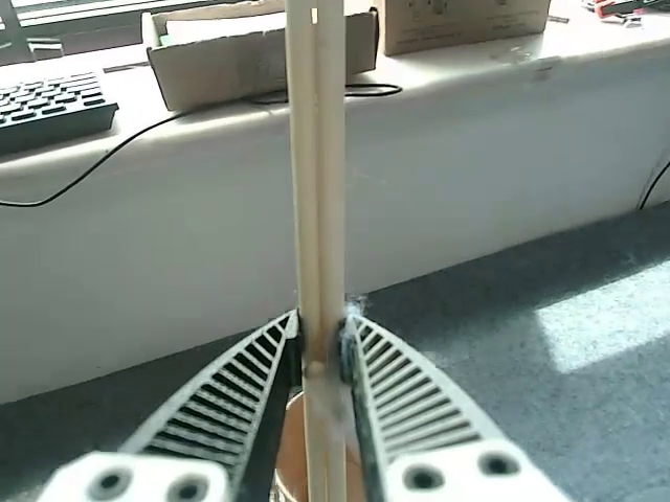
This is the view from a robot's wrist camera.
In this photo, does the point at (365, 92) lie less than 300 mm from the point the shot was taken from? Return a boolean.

False

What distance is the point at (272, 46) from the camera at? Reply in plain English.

About 368 mm from the camera.

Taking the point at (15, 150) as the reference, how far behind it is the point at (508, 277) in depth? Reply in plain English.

The point at (508, 277) is 245 mm farther back.

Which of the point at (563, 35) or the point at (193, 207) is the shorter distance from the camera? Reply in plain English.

Pretty sure it's the point at (193, 207).

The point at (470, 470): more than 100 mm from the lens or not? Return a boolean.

False

